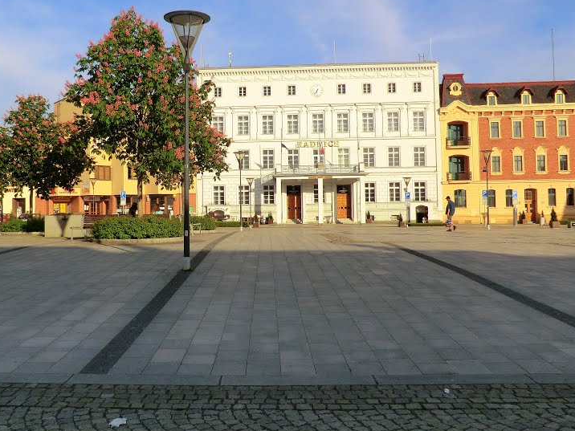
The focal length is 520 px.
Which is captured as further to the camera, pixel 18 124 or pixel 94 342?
pixel 18 124

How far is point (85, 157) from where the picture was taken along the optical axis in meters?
25.3

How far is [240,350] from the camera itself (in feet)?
19.3

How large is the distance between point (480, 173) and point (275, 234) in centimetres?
2964

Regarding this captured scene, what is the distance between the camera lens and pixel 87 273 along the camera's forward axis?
11.5 m

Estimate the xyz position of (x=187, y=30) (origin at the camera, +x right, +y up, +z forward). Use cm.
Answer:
(-237, 437, 1191)

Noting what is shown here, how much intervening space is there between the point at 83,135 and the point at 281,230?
1554 cm

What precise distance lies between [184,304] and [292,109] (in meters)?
43.1

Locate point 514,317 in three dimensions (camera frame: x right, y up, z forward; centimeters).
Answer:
(318, -143, 760)

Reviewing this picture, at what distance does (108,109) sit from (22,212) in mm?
42624

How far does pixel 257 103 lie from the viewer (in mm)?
49859

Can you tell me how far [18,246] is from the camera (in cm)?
1792

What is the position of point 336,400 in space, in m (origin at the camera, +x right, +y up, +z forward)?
(0.40, -1.57, 4.46)

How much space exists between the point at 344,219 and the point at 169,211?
1611 centimetres

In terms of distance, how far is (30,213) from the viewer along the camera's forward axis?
27.6 m

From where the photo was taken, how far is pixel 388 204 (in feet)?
162

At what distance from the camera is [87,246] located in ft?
58.5

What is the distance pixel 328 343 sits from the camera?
6212 mm

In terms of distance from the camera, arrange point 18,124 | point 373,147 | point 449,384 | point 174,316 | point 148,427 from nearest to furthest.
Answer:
point 148,427, point 449,384, point 174,316, point 18,124, point 373,147

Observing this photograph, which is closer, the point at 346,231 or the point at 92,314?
the point at 92,314

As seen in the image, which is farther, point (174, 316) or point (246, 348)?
point (174, 316)

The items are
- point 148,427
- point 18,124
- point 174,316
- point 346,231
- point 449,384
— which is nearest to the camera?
point 148,427

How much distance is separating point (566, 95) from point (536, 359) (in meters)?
53.6
